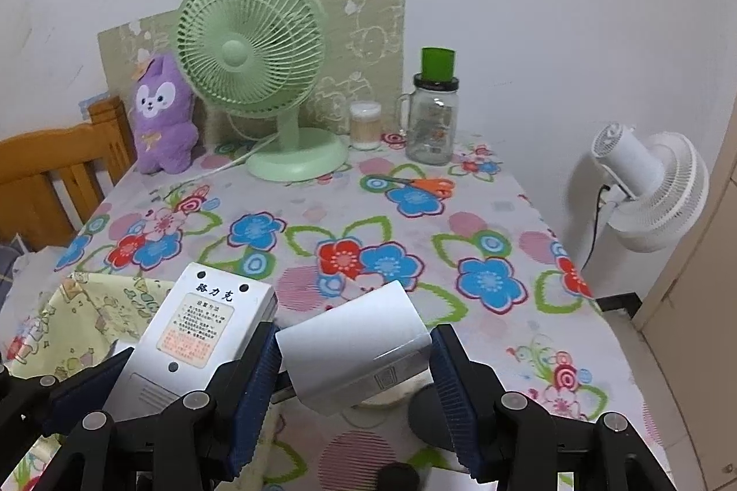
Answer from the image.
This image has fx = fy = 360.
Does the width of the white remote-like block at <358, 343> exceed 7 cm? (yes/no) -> No
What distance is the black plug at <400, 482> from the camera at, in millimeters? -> Around 212 mm.
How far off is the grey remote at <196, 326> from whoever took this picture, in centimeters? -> Roughly 13.0 cm from the viewpoint.
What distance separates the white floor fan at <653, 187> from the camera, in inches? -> About 20.9 in.
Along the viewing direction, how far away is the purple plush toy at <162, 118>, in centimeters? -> It's about 52.1 cm away.
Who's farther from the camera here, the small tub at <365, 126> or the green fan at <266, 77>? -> The small tub, I'd say.
